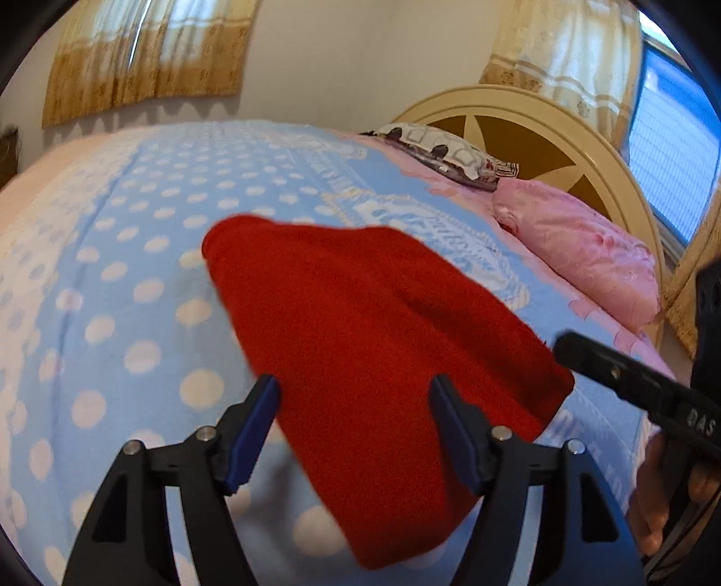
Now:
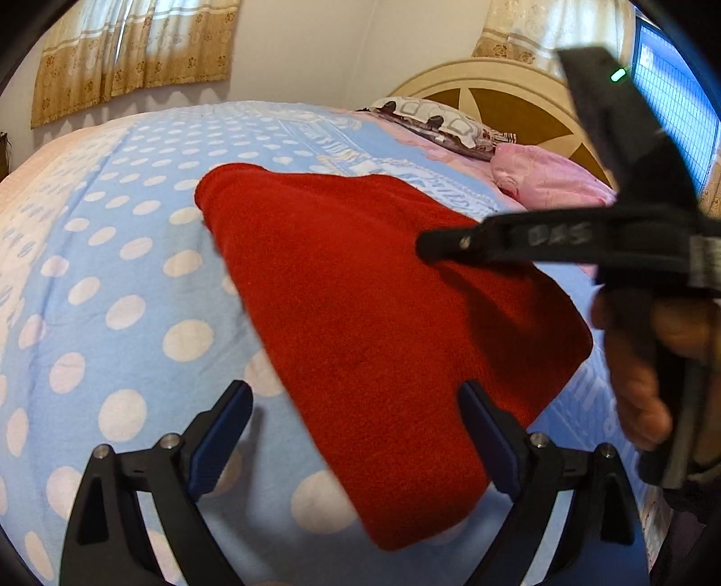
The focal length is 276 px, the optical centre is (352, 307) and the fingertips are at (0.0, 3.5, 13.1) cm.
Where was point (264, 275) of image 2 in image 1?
[267, 334]
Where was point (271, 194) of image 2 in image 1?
[275, 250]
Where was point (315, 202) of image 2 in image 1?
[316, 259]
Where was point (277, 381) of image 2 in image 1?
[279, 430]
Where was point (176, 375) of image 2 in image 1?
[193, 420]
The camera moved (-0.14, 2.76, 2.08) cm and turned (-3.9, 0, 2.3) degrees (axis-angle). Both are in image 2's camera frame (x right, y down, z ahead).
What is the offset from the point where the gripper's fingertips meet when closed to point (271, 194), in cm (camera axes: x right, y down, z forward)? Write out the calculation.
Same point in image 1: (275, 250)
Lens distortion: too large to triangulate
Estimated depth ≈ 17.4 cm
Right of the camera ≈ -5.6 cm
Down from the camera ≈ -7.9 cm
Offset = (right, down, depth) - fingertips = (-5.6, -7.9, 17.4) - (0.0, 3.5, 13.1) = (-5.6, -11.4, 4.3) cm
Between the fingers? no
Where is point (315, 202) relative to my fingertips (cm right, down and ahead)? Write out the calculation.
Same point in image 1: (316, 259)
Lens distortion: too large to triangulate
Estimated depth ≈ 18.6 cm
Right of the camera ≈ -2.7 cm
Down from the camera ≈ -7.5 cm
Offset = (right, down, depth) - fingertips = (-2.7, -7.5, 18.6) - (0.0, 3.5, 13.1) = (-2.7, -11.0, 5.5) cm
Between the fingers? no
